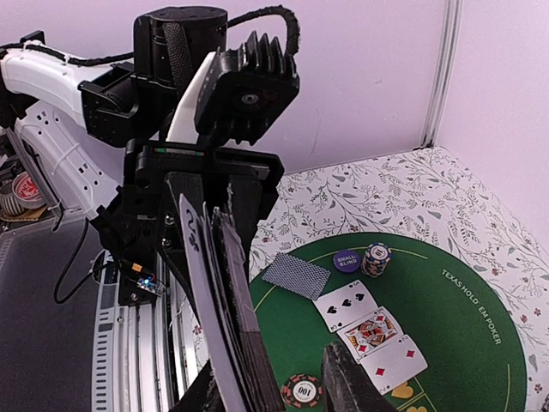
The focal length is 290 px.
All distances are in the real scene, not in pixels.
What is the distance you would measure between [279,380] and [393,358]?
0.518ft

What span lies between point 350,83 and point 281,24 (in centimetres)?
21.3

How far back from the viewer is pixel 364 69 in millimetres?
597

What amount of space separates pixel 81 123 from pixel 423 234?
56.1cm

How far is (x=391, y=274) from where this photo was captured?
448 millimetres

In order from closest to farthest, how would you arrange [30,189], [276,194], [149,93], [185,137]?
1. [185,137]
2. [276,194]
3. [149,93]
4. [30,189]

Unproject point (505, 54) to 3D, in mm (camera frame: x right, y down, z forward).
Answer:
(487, -318, 428)

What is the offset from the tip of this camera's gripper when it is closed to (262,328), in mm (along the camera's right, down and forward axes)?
(-21, 127, 305)

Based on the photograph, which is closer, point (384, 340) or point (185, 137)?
point (185, 137)

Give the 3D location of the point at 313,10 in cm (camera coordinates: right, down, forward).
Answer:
(7.4, -38.0, 48.4)

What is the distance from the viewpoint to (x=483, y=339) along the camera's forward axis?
33.8cm

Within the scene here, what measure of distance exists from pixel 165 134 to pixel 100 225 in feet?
0.896

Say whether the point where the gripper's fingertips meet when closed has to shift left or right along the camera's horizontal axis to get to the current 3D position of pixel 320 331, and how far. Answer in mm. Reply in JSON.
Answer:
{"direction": "right", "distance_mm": 63}

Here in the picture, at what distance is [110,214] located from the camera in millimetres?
381

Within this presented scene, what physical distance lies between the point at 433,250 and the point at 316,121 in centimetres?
38.6

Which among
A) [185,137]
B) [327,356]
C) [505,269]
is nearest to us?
[327,356]

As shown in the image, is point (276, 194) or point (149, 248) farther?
point (149, 248)

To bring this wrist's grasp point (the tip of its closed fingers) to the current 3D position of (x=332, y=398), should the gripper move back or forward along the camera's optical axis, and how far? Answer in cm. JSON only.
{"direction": "back", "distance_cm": 1.8}

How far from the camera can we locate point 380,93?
646 mm

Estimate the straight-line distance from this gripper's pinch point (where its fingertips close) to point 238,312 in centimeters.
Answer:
2.1

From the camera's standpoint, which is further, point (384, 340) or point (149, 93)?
point (384, 340)

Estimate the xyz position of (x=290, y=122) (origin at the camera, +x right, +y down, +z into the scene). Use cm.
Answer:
(3.3, -18.7, 64.9)

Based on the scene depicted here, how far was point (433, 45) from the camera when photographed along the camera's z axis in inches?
22.84

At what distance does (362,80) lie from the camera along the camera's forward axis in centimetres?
61.4

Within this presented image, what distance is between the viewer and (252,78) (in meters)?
0.103

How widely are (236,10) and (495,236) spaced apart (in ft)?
2.200

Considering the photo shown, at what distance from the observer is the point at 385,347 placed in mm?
355
